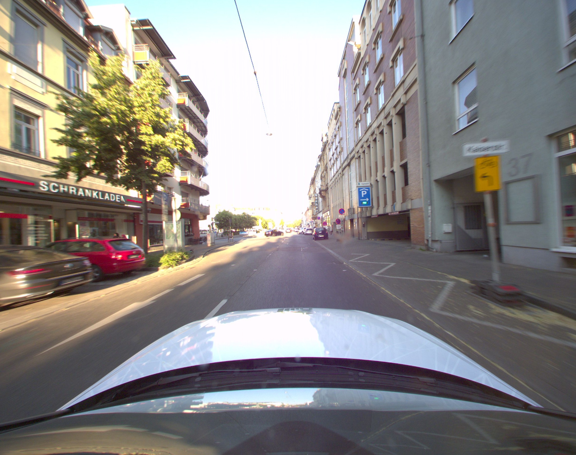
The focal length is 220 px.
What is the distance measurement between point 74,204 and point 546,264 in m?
18.7

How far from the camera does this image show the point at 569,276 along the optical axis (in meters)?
4.79

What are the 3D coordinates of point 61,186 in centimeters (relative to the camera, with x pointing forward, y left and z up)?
(1041, 1112, 192)

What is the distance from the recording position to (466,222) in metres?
9.52

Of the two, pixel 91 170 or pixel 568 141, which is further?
pixel 91 170

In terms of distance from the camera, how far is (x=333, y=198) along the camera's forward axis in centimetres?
3551

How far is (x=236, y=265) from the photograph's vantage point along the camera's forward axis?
936 cm

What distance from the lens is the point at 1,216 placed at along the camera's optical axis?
30.2 feet

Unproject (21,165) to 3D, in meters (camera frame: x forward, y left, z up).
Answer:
(10.02, 12.59, 2.77)

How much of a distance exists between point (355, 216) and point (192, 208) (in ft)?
57.6

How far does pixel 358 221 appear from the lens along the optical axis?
69.8ft

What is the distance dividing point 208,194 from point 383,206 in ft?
78.0

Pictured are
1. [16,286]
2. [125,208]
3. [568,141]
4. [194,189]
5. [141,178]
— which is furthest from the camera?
[194,189]

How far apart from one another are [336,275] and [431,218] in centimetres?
586

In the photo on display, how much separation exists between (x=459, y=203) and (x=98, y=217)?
2262 cm

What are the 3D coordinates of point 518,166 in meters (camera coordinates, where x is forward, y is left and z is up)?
(5.94, -6.25, 1.62)

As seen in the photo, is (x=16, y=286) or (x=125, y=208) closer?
(x=16, y=286)

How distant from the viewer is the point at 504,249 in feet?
21.2

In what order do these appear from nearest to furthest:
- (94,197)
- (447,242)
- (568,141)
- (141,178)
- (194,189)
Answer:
(568,141), (447,242), (141,178), (94,197), (194,189)

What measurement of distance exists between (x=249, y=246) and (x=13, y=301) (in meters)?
16.0

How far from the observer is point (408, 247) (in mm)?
12185

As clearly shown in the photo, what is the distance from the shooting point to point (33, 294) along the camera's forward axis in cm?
471

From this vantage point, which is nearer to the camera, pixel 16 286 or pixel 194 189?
pixel 16 286
